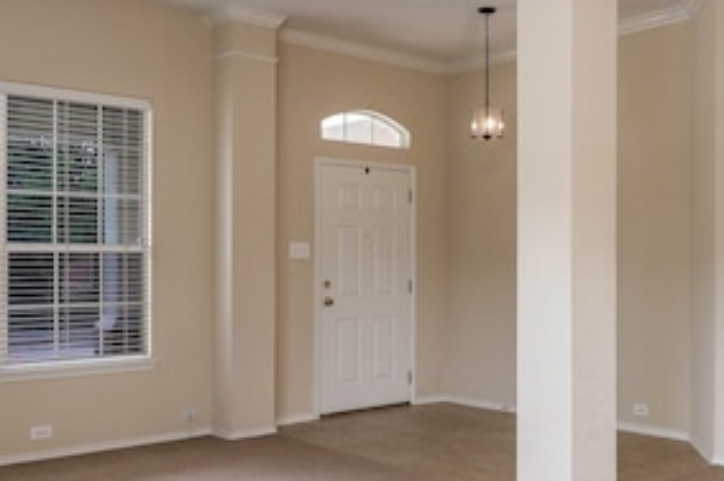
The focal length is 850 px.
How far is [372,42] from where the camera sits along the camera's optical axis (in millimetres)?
7280

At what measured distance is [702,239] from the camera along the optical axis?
17.3 feet

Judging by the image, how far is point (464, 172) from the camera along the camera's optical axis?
7.79 m

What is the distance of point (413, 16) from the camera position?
6.42 meters

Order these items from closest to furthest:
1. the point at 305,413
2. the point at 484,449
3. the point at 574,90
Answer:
the point at 574,90
the point at 484,449
the point at 305,413

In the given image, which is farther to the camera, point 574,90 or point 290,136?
point 290,136

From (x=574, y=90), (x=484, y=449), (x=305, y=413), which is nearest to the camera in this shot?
(x=574, y=90)

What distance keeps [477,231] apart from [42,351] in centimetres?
353

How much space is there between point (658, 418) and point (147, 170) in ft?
13.3

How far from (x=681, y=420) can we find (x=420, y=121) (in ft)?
11.9

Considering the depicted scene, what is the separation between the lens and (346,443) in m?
6.14

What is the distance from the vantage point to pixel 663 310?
19.2ft

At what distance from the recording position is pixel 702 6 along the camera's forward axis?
17.5 feet

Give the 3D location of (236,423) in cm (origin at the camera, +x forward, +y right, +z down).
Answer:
(645, -86, 133)

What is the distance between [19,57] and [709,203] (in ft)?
14.6

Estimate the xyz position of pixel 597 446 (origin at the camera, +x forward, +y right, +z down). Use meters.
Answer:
(3.85, 1.10, 0.97)

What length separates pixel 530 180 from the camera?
13.0ft

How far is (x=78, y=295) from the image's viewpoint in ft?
20.3

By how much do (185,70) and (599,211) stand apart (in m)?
3.77

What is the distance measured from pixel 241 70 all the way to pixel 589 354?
3781 mm

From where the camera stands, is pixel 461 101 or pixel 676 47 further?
pixel 461 101

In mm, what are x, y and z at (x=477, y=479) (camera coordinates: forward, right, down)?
(4926, 679, 1403)

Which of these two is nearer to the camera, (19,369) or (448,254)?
(19,369)
